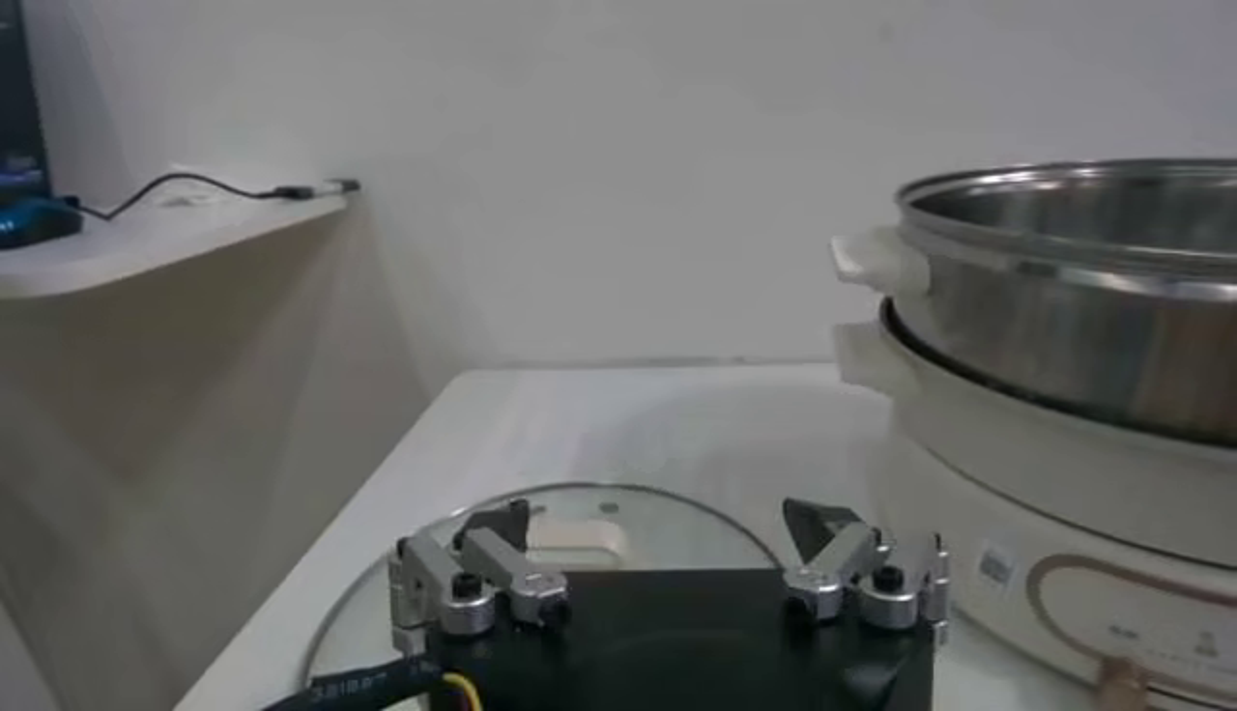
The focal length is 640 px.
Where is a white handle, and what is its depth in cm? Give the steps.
Location: (878, 263)
Edges: (834, 261), (926, 261)
Apparent size = 926 - 834 = 92 px
Real size ≈ 4.7 cm
Depth = focal length × real size / apparent size = 640 × 4.7 / 92 = 32.7 cm
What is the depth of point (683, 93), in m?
0.610
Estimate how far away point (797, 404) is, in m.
0.605
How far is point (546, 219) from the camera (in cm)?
67.2
